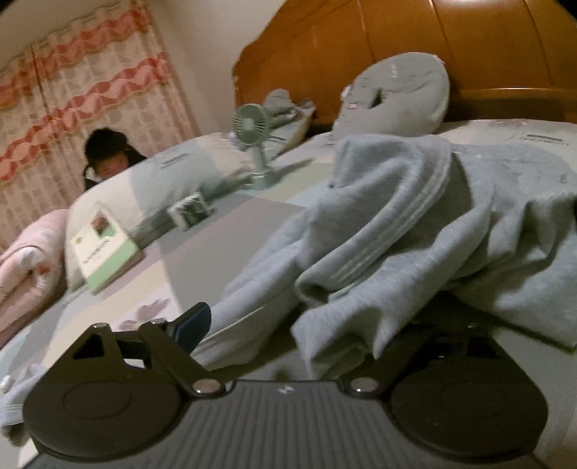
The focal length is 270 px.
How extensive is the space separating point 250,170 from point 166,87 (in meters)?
1.979

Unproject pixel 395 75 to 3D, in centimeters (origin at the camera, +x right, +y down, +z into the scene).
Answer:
(27.1, -41.1, 52.6)

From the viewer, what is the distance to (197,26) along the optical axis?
5.087 feet

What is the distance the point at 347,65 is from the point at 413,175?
83.4 centimetres

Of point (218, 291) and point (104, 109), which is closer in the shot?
point (218, 291)

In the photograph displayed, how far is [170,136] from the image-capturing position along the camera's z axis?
2082mm

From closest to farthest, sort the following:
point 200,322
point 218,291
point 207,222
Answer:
point 200,322, point 218,291, point 207,222

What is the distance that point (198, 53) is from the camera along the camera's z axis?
1781 millimetres

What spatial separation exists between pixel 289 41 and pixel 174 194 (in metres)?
0.848

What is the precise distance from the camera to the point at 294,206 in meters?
0.449

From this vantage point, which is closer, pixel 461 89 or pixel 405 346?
pixel 405 346

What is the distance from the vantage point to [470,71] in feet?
1.392

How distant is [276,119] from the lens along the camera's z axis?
0.955 meters

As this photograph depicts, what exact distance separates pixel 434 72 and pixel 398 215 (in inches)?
22.16

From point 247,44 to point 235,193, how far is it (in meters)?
1.229

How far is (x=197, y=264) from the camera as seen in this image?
0.407 m

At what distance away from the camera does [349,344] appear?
4.86 inches

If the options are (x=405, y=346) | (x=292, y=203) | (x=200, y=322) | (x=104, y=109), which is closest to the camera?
(x=405, y=346)

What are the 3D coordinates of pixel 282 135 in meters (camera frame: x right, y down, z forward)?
(-0.012, -0.400, 0.950)

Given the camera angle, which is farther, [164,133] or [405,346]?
[164,133]

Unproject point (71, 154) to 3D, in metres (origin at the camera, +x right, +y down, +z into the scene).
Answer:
(-1.818, -0.753, 1.646)

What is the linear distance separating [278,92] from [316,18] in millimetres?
380

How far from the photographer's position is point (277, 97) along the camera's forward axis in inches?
40.96
